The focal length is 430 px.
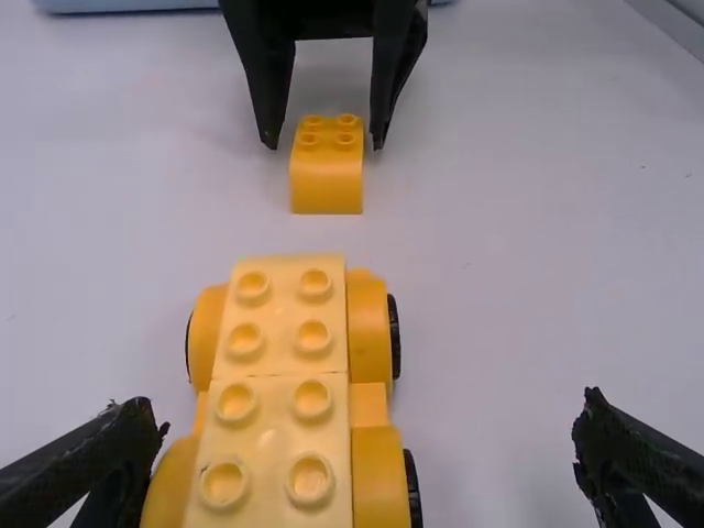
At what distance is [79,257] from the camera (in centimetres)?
17.8

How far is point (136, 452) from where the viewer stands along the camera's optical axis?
0.09 m

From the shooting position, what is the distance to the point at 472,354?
5.71 inches

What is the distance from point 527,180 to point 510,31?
7.42 inches

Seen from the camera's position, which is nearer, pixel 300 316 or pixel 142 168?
pixel 300 316

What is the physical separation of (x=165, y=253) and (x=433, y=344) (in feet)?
0.38

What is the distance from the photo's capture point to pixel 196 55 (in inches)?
12.08

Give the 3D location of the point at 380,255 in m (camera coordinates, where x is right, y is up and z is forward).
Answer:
(0.008, 0.005, 0.176)

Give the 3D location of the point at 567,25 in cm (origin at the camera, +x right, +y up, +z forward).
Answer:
(16.2, 19.1, 33.5)

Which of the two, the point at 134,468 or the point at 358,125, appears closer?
the point at 134,468

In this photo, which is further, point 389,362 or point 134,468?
point 389,362

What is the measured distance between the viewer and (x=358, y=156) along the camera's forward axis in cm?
18.6

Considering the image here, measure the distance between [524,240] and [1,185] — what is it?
251 millimetres

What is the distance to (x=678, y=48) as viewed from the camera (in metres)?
0.30

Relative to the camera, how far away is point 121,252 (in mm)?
180

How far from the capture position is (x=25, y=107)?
0.26m

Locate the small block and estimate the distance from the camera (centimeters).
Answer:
(327, 175), 18.4 centimeters

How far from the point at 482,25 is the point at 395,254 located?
257 millimetres
